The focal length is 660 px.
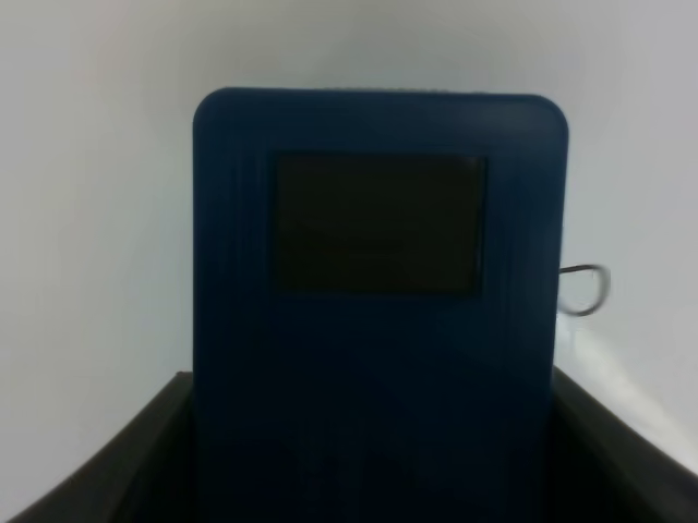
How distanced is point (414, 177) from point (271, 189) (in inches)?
0.82

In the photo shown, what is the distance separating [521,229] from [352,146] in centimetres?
2.8

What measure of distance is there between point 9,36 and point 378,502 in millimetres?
266

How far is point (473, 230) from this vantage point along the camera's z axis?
0.098 metres

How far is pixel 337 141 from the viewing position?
0.315ft

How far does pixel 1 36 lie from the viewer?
28.0 centimetres

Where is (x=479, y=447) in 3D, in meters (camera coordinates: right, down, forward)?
(0.019, 0.028, 0.100)

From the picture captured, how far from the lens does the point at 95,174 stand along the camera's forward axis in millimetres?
271

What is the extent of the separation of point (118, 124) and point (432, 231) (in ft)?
0.694

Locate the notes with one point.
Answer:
[584,290]

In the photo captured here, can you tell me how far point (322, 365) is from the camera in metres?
0.097

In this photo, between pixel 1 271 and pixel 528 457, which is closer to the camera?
pixel 528 457

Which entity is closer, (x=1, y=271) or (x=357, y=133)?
(x=357, y=133)

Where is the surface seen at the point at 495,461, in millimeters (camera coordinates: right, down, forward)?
(22, 30, 100)

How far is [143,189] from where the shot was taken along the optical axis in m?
0.269

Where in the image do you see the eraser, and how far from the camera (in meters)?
(376, 295), 0.097 meters

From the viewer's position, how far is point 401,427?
99mm

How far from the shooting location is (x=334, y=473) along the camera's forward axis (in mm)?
99
